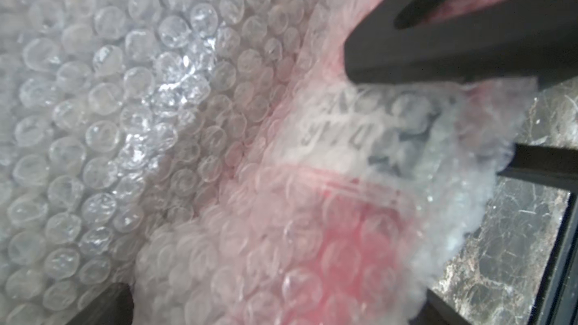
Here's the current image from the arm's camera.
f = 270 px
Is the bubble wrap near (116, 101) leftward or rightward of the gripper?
left
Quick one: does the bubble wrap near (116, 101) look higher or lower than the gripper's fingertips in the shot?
higher
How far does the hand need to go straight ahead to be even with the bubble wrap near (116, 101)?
26 mm
